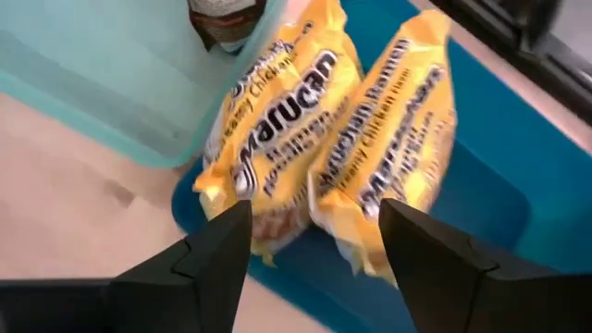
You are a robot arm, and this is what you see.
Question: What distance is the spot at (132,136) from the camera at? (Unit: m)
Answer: approx. 0.210 m

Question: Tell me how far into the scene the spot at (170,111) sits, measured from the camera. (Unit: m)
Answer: approx. 0.216 m

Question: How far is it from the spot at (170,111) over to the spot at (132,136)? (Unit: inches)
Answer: approx. 1.2 in

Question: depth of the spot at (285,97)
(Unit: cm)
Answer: approx. 13.2 cm

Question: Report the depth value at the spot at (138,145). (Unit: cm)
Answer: approx. 21.0 cm

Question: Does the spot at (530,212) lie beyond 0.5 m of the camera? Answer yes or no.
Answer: no

